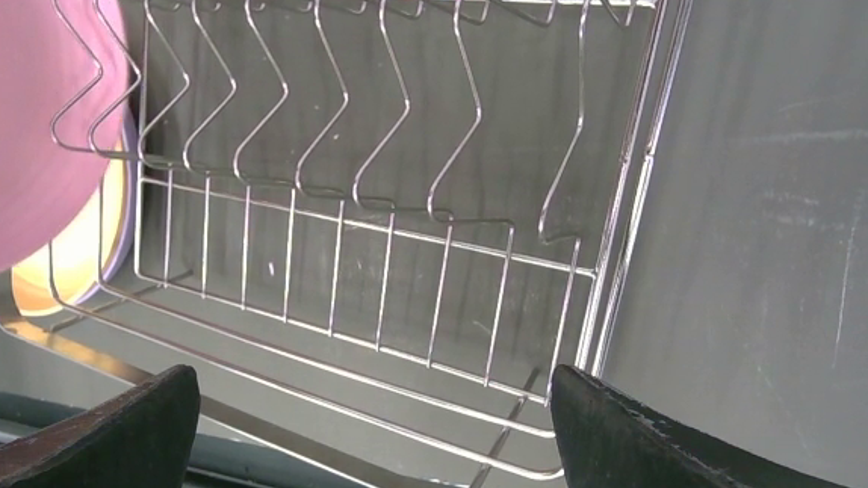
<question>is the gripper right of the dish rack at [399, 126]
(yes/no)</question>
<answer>No.</answer>
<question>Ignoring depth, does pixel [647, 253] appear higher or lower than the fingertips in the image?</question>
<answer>Higher.</answer>
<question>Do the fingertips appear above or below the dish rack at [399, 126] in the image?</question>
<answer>Below.</answer>
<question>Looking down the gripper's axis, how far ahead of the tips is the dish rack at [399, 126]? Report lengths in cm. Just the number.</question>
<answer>18.8</answer>
